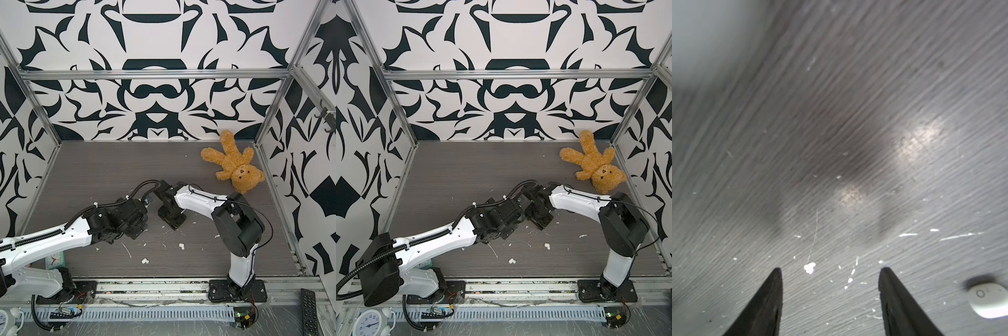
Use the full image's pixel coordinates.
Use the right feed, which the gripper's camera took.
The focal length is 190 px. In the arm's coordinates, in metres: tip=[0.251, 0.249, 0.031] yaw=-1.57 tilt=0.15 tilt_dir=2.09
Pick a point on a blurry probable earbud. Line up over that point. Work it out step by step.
Blurry probable earbud: at (993, 302)
Going straight down, the gripper lands at: (834, 244)
Gap right in the picture ≈ 0.092 m
Gap up in the picture ≈ -0.023 m
Picture right, in the arm's axes = (cos(yaw), sin(yaw)) = (cos(-1.57), sin(-1.57)) = (0.001, -1.000)
Picture up, in the arm's axes = (-sin(yaw), cos(yaw)) = (1.000, 0.001)
Move = gap right × picture right + gap up × picture up = 0.092 × (0.001, -1.000) + (-0.023) × (1.000, 0.001) = (-0.023, -0.092) m
Goal = tip + move = (0.251, 0.249) + (-0.023, -0.092) = (0.228, 0.157) m
Distance to move = √((-0.023)² + (-0.092)²) = 0.095 m
Lined up before moving (within 0.02 m)? 0.095 ≥ 0.02, so no
